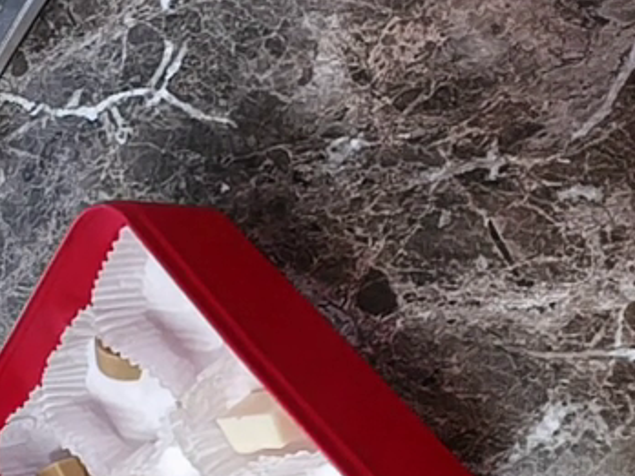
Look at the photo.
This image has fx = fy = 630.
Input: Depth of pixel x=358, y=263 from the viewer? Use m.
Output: I'd estimate 0.231 m.
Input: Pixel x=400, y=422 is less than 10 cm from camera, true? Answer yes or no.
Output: no
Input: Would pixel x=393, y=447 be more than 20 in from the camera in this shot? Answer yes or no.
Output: no
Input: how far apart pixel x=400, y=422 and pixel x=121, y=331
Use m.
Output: They're about 0.125 m apart.
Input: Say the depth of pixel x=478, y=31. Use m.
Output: Looks like 0.210 m.
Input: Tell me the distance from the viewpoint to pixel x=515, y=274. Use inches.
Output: That's 8.1 in.
